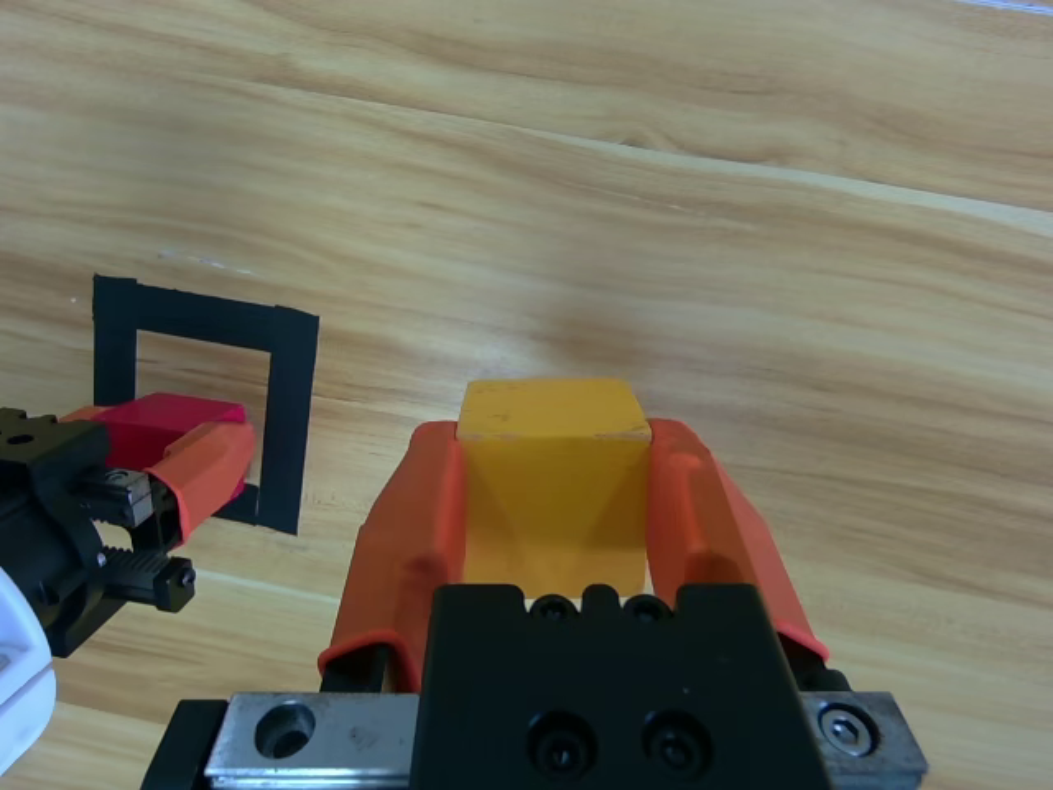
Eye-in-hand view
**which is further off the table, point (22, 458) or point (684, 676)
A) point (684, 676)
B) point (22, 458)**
A

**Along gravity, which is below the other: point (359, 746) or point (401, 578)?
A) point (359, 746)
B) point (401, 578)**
B

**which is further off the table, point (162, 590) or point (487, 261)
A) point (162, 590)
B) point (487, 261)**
A

